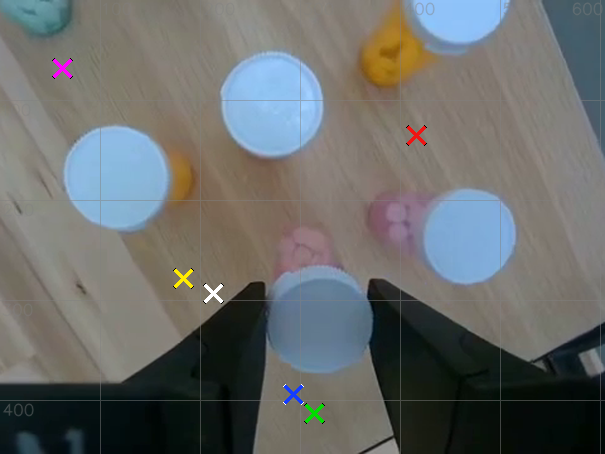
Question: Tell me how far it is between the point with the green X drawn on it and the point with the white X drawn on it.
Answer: 7.0 centimetres.

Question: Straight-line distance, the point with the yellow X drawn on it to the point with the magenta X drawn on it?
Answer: 9.4 centimetres.

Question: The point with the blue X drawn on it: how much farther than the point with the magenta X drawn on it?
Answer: 2.7 centimetres.

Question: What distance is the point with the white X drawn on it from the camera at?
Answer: 16.9 centimetres.

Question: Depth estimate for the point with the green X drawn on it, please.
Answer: 18.1 centimetres.

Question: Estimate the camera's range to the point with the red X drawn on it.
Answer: 17.0 centimetres.

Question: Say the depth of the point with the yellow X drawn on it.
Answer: 16.7 centimetres.

